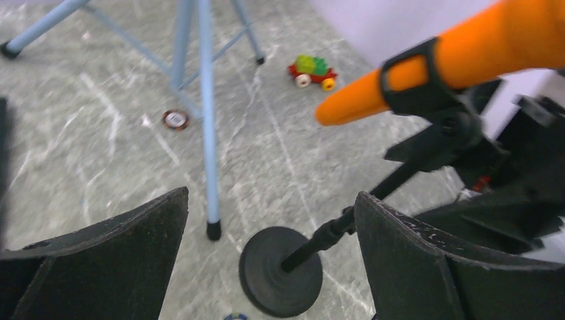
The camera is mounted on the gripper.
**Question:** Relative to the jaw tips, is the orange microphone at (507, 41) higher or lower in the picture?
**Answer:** higher

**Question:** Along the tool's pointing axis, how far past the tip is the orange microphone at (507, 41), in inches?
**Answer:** around 1.9 inches

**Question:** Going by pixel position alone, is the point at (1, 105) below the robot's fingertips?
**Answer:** no

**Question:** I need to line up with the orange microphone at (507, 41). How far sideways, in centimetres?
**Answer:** right 11.0 centimetres

